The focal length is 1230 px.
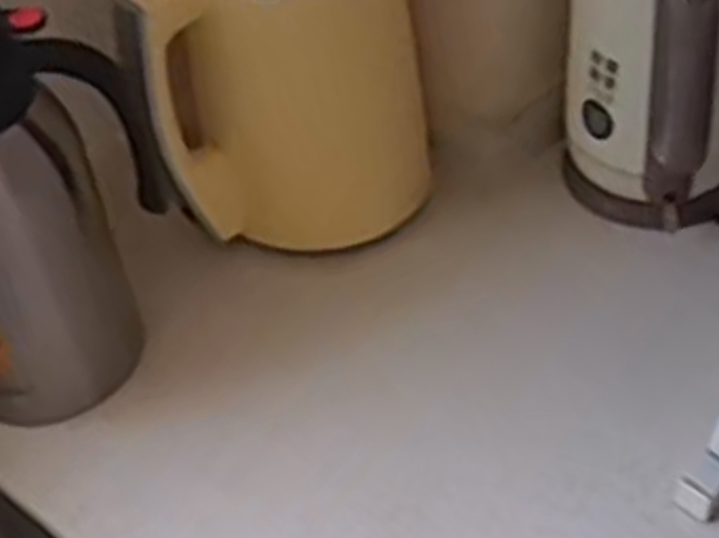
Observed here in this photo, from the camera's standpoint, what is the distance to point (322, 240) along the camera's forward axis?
0.97 metres

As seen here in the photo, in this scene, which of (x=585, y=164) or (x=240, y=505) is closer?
(x=240, y=505)

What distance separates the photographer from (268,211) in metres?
0.96

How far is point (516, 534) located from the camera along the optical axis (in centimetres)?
77.2

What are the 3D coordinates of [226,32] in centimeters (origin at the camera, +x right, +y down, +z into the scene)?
(-9.2, -16.7, 90.7)

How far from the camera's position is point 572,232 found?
949 millimetres

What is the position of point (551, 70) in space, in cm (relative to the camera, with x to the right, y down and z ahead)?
(14.6, -15.1, 92.9)

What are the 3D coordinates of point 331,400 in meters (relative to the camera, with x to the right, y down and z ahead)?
(-0.020, 0.095, 0.892)

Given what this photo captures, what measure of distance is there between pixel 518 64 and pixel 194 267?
0.29 meters

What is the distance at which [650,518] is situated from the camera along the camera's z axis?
2.490 ft

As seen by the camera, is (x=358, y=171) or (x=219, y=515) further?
(x=358, y=171)

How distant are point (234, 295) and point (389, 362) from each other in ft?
0.42

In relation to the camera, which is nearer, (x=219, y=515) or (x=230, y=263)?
(x=219, y=515)

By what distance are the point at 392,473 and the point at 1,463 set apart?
0.25 metres

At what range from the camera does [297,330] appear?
0.94 meters

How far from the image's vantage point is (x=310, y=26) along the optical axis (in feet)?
2.97

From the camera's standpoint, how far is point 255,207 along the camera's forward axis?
0.96 meters

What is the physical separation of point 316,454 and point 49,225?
22.7 centimetres

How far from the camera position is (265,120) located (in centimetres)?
93.4

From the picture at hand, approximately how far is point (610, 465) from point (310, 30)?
0.38m

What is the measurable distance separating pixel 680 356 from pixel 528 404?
0.11 m
